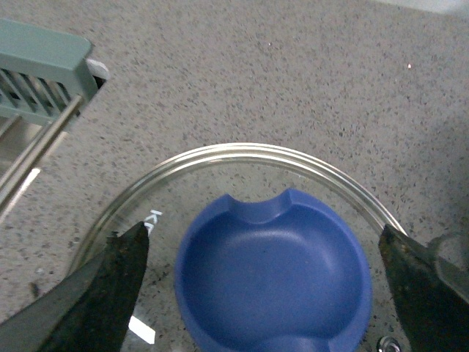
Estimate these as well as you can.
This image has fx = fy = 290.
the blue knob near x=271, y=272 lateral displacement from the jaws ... 0.2 cm to the right
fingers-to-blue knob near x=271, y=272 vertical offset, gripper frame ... 0.8 cm down
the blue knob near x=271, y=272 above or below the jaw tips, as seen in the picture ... below
